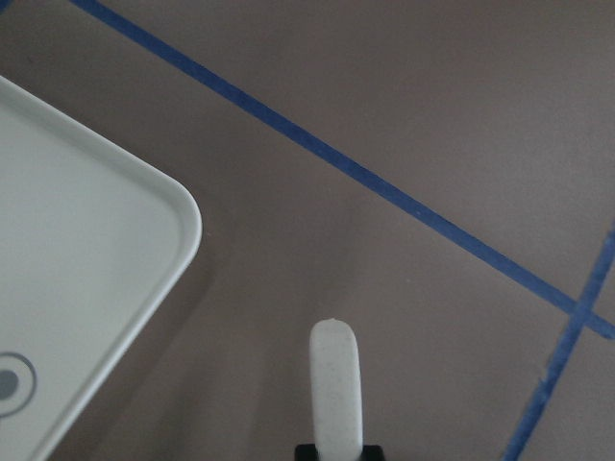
Query: Please determine whether pixel x=587, y=35 is closer to the camera than pixel x=172, y=435. Return JSON.
Result: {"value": false}
Query: does pixel x=384, y=171 sit further than 0.7 metres away from the lens
Return JSON.
Result: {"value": false}
Query: Between pixel x=574, y=207 and pixel x=172, y=435, how far is it? [m] Return JSON.
Result: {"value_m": 0.270}
Query: distance camera pixel x=314, y=200
[m] Return JSON.
Result: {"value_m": 0.264}
Query: Pixel x=314, y=200 is how far from pixel x=108, y=82? [m] Return JSON.
Result: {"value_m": 0.142}
Query: Judging from the image, how far is pixel x=402, y=106 from pixel x=384, y=171? [m] Return JSON.
Result: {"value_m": 0.046}
